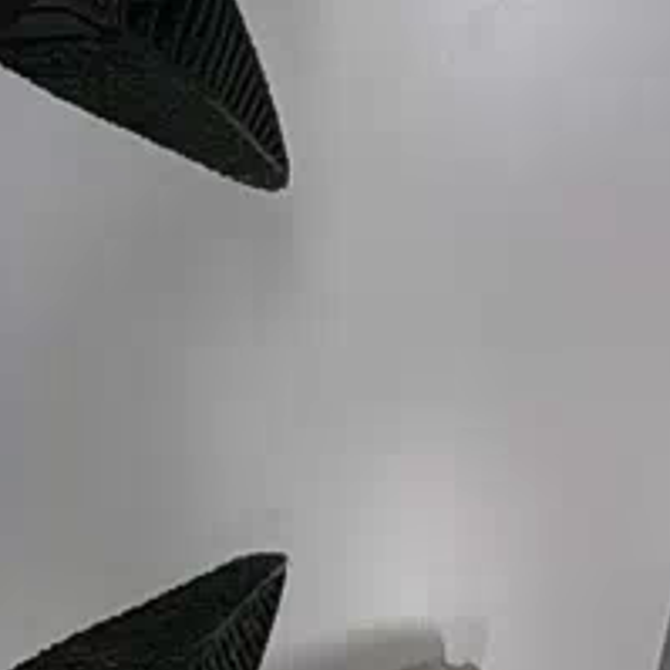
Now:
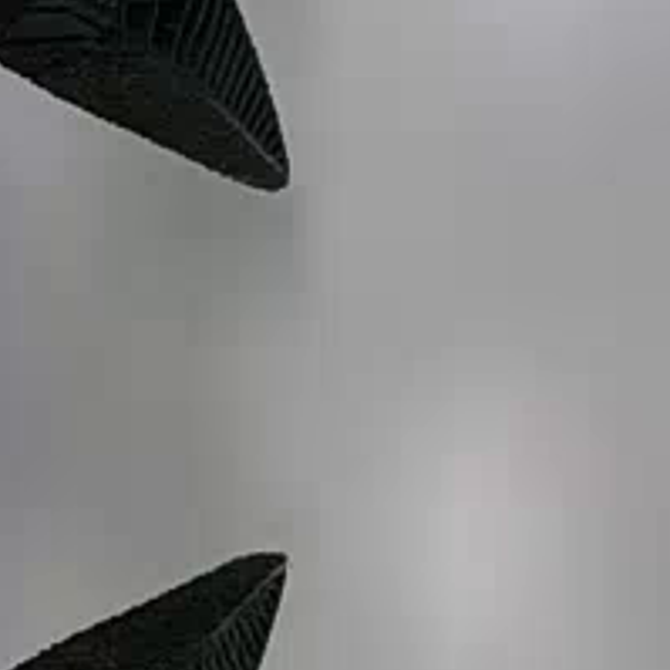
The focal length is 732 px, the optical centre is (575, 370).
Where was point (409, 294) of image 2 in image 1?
[362, 378]
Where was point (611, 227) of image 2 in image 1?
[555, 316]
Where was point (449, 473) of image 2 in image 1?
[394, 546]
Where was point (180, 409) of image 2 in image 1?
[136, 486]
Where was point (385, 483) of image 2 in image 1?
[331, 557]
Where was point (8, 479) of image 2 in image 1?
out of view
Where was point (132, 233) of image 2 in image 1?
[103, 324]
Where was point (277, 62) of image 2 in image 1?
hidden
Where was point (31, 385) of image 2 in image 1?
out of view
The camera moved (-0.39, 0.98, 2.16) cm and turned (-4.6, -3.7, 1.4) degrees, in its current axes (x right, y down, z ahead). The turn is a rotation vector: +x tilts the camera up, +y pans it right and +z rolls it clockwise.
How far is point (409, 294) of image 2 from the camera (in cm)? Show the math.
Match in image 1: (362, 378)
Lens distortion: small
Without the rotation = (362, 378) rotated by (4.6, 3.7, -1.4) degrees = (412, 324)
Disparity in y = 324 - 294 = 30 px
Pixels from centre = 324 - 370 = -46 px
Depth = (focal length * move down - pixels from centre * move ahead) / disparity = (732 * 0.98 - (-46) * 2.16) / 30 = (717.36 - (-99.36)) / 30 = 816.72 / 30 = 27.2 cm
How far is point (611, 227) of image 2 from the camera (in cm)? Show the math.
Match in image 1: (555, 316)
Lens distortion: small
Without the rotation = (555, 316) rotated by (4.6, 3.7, -1.4) degrees = (600, 256)
Disparity in y = 256 - 227 = 29 px
Pixels from centre = 256 - 370 = -114 px
Depth = (focal length * move down - pixels from centre * move ahead) / disparity = (732 * 0.98 - (-114) * 2.16) / 29 = (717.36 - (-246.24)) / 29 = 963.6 / 29 = 33.2 cm
